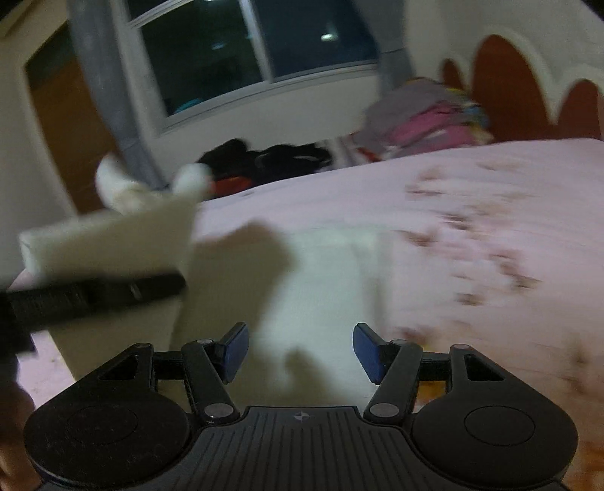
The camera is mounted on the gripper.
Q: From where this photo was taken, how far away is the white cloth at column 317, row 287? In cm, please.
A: 25.9 cm
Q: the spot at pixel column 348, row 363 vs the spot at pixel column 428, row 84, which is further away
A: the spot at pixel column 428, row 84
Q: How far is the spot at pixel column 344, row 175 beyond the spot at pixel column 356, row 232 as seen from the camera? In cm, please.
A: 13.3 cm
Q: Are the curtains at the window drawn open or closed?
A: Drawn open
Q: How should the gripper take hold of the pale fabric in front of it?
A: Pinch it gently by an edge or corner and lift slowly so it doesn't bunch up.
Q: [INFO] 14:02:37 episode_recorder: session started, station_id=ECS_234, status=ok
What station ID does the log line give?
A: The station ID is ECS_234.
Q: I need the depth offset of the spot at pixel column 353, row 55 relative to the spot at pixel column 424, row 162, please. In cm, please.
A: 106.6 cm
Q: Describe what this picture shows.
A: A gripper faces a pale cloth, partly lifted at the left, on a bed with a pink floral sheet, with piles of clothes and a window behind.
